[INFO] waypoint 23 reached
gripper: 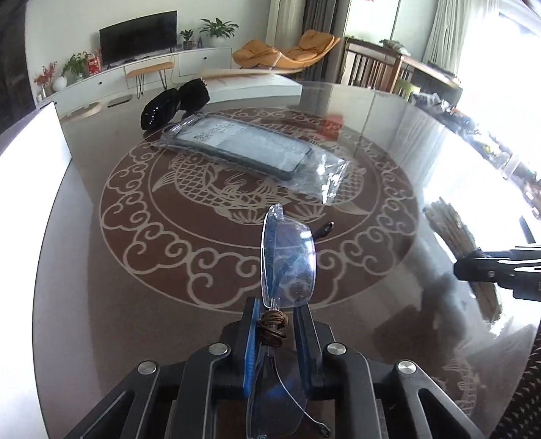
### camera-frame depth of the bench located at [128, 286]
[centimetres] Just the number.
13.6

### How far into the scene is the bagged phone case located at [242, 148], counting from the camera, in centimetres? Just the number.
23.9

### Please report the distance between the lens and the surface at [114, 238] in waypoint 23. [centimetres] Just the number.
16.1

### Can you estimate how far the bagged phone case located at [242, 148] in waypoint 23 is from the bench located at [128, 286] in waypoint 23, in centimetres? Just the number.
17.2

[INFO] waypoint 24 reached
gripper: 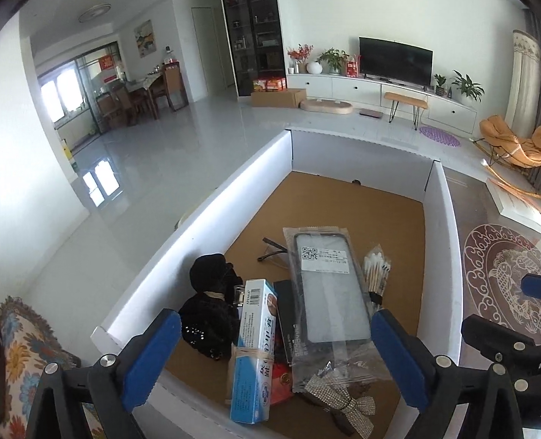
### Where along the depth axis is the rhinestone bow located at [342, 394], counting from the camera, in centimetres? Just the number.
15.7

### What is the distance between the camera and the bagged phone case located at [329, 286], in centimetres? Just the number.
21.5

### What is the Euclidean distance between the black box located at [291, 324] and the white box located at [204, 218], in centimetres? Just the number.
16.8

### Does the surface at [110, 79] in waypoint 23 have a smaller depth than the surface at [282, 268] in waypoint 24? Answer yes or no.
No

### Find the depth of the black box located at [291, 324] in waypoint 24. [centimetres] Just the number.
20.4

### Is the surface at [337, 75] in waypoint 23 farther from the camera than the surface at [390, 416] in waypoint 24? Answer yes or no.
Yes

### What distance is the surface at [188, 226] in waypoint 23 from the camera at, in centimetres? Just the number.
17.6

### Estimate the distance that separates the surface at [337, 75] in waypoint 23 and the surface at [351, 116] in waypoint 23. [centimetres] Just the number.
224.9

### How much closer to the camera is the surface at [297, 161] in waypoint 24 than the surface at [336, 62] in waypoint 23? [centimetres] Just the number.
150.8

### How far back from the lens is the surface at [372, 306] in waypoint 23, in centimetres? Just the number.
14.4

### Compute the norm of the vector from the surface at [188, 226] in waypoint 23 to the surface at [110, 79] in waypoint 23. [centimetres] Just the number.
274.5

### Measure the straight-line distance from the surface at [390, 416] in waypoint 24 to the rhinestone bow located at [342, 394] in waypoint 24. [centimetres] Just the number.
8.3

